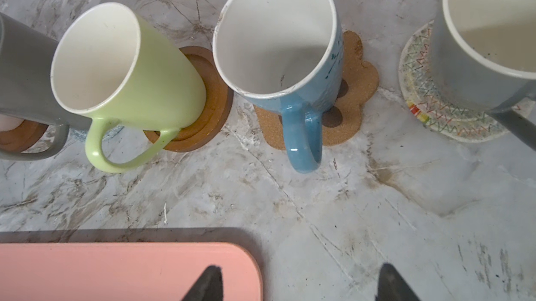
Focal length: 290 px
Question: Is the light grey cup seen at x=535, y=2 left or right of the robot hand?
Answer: Right.

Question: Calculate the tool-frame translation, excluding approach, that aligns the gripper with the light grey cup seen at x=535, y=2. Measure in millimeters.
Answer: Right by 151 mm / up by 65 mm.

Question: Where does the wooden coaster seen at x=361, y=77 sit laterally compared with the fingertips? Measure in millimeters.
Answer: Right by 60 mm.

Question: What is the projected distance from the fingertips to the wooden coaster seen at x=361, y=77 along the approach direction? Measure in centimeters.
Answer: Roughly 18.8 cm.

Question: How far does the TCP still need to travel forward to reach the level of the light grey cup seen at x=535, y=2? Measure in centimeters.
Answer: Roughly 12.9 cm.

